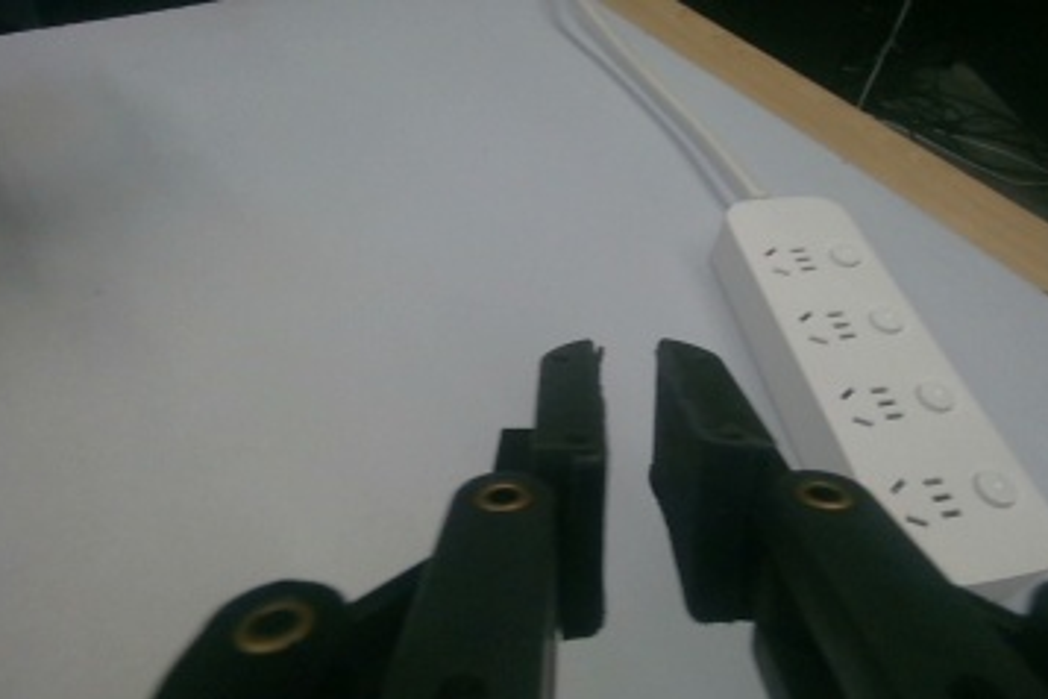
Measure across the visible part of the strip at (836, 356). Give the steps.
True span ≈ 19.4 cm
Edge pixels: (732, 205), (992, 583)
Span in pixels = √((992 − 732)² + (583 − 205)²) = 459 px
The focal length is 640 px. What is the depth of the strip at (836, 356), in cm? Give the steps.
Depth = focal length × true span ÷ span in pixels = 640 × 19.4 ÷ 459 = 27.1 cm
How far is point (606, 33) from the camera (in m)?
0.48
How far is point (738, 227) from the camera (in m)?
0.31
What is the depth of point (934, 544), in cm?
21.6
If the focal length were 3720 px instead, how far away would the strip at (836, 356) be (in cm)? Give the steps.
Depth = focal length × true span ÷ span in pixels = 3720 × 19.4 ÷ 459 = 157.2 cm
